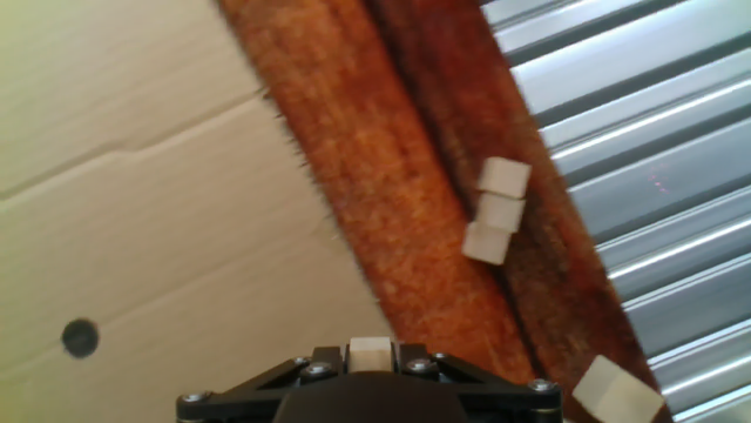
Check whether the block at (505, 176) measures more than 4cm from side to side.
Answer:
no
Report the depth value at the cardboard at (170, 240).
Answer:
about 30.0cm
